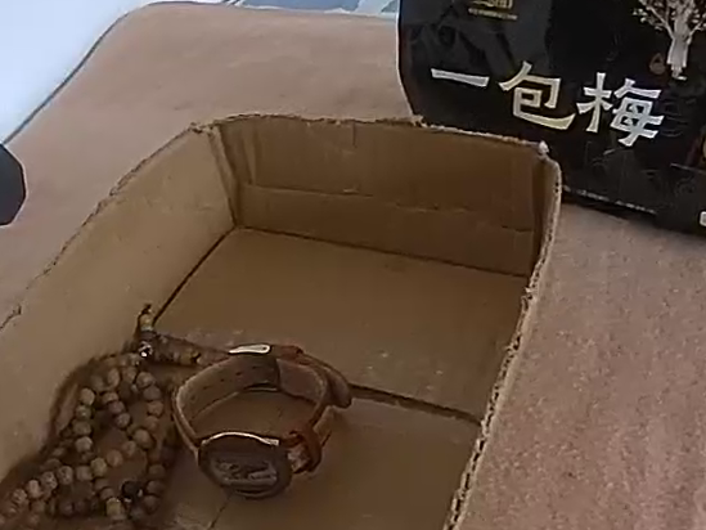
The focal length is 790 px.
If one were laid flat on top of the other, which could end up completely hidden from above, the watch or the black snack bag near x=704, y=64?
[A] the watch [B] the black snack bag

A

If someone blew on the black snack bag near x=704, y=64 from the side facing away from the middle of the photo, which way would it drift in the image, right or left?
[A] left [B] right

A

